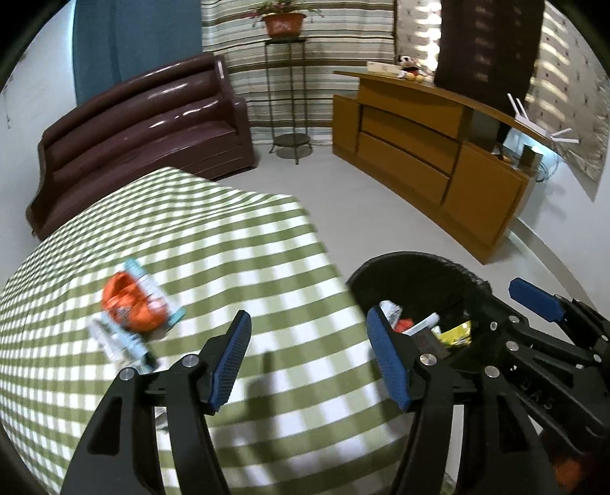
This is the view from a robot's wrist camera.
Give me the range from the camera to the green checked tablecloth at pixel x=229, y=267. Report lengths in inches.
Answer: Around 7.6 inches.
Which of the long wooden cabinet at pixel x=439, y=160 or the orange crumpled wrapper at pixel x=132, y=303 is the shorter distance from the camera?
Answer: the orange crumpled wrapper
Less than 4 inches from the camera: is that where the spot at pixel x=137, y=320 is? (yes/no)
Answer: No.
Range to the bin at pixel x=419, y=274, in inches?
Answer: Somewhere near 13.0 inches.
Distance, the dark brown sofa at pixel x=145, y=130 to the green checked tablecloth at pixel x=229, y=267, in inches?
Answer: Roughly 74.9 inches.
Need to know the nearer one: the spot at pixel x=213, y=323 or the dark brown sofa at pixel x=145, y=130.
Answer: Going with the spot at pixel x=213, y=323.
